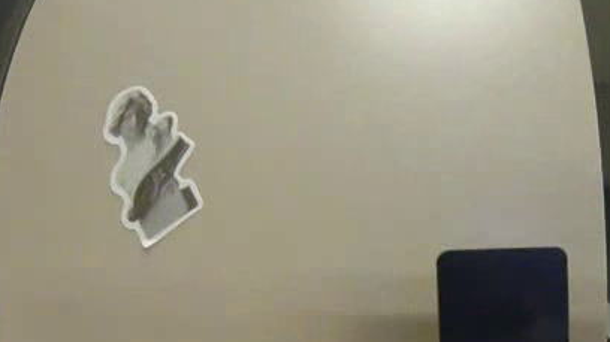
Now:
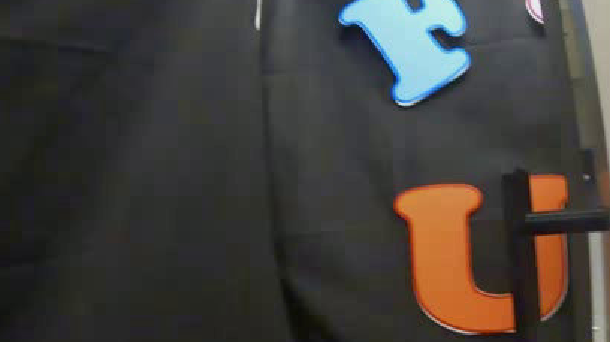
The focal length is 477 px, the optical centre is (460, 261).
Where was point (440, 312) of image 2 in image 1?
out of view
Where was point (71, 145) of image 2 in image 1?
out of view
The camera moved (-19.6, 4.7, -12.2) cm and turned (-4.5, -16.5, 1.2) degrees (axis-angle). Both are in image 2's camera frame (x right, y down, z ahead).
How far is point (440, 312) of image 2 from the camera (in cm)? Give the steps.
In image 1: out of view, so can't triangulate
Depth: about 75.7 cm
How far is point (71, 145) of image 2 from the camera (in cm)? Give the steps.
In image 1: out of view, so can't triangulate
Depth: about 47.0 cm
